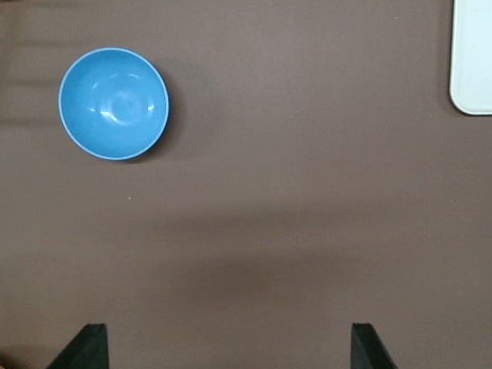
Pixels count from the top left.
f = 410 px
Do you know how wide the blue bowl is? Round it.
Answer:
Approximately 13 cm.
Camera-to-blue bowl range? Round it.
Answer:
Approximately 53 cm.
